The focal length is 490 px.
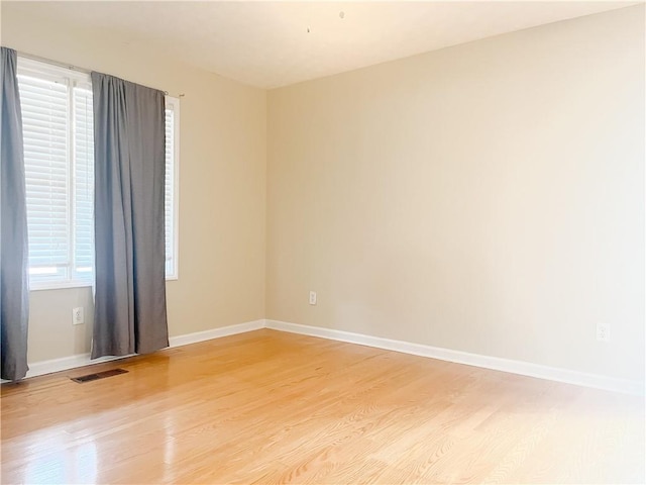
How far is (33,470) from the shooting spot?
2.07 m

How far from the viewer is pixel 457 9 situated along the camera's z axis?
321cm

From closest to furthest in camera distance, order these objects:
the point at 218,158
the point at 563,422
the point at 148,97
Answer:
the point at 563,422 < the point at 148,97 < the point at 218,158

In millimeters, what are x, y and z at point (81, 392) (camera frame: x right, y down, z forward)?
(-1507, 934, 3084)

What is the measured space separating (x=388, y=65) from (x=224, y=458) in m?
3.37

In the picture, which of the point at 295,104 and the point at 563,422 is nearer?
the point at 563,422

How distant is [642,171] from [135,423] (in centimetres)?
335

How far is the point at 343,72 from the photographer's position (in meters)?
4.52

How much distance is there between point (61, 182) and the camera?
11.5ft

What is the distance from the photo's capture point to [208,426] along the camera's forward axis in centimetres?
255

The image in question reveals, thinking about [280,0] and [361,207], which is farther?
[361,207]

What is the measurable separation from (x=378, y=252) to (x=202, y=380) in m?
1.85

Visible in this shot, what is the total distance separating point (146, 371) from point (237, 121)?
2496mm

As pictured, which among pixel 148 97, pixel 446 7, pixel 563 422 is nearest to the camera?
pixel 563 422

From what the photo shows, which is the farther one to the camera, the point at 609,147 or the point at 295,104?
the point at 295,104

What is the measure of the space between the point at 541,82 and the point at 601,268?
135cm

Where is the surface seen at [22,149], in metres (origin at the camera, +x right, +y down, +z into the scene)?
(-1.94, -0.60, 3.20)

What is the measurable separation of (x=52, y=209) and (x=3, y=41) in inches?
43.9

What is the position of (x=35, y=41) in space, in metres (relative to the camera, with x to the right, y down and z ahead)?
(-1.95, -1.36, 3.36)

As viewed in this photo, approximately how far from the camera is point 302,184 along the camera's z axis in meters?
4.88

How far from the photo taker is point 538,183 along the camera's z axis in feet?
11.5

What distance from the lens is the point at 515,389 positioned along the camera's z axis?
10.6 feet

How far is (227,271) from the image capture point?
481 centimetres
